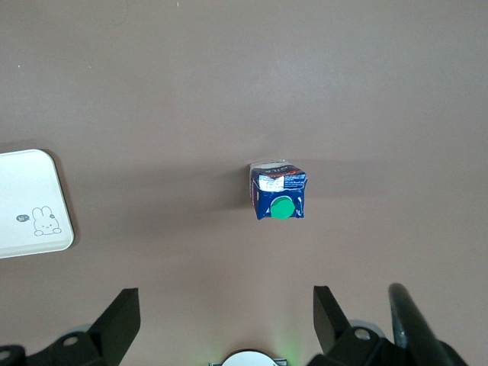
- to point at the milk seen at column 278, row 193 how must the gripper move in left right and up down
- Correction is 0.056 metres right and 0.021 metres up.
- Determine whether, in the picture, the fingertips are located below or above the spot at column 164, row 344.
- The fingertips appear above the spot at column 164, row 344 in the picture.
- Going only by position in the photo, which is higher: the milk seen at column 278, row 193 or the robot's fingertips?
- The milk seen at column 278, row 193 is higher in the photo.
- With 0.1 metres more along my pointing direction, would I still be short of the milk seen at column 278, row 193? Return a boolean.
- True
